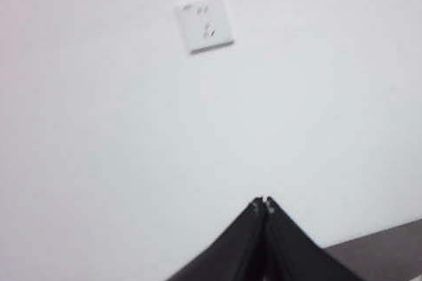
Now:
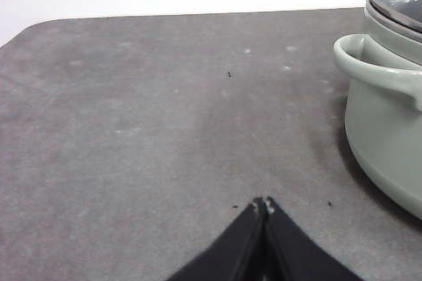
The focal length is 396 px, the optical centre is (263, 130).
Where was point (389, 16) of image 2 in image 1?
out of view
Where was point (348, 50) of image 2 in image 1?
out of view
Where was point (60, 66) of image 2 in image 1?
out of view
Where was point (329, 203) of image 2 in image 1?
out of view
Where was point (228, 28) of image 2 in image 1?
out of view
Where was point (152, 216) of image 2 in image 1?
out of view
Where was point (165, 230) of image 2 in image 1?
out of view
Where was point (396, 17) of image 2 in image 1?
out of view
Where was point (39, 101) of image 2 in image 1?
out of view
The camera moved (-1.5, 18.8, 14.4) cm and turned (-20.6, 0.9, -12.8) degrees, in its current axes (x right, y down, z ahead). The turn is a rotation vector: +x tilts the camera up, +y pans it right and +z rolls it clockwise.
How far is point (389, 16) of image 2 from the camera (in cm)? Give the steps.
Same point in image 1: out of view, so can't triangulate
Estimated depth ≈ 24.6 cm
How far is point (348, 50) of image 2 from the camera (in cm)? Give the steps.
Same point in image 1: out of view, so can't triangulate
Estimated depth ≈ 26.5 cm
